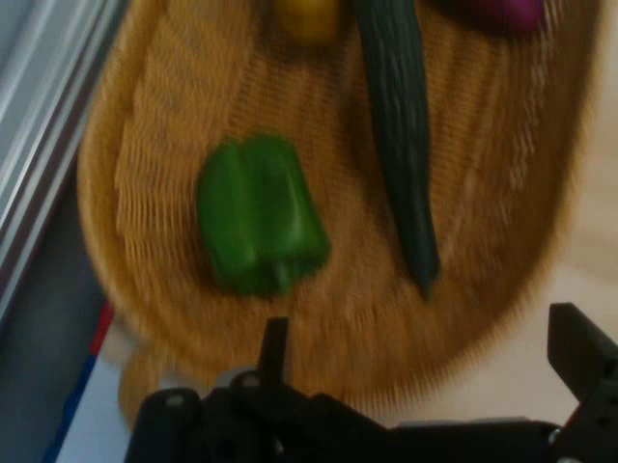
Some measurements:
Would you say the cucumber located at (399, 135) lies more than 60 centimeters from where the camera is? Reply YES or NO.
NO
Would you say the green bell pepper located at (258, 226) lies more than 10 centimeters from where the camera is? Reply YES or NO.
YES
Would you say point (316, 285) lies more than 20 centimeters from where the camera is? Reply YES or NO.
YES
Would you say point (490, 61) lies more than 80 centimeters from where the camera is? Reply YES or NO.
NO
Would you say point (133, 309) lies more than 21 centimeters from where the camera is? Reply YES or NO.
YES
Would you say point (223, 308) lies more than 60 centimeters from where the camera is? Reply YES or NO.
NO
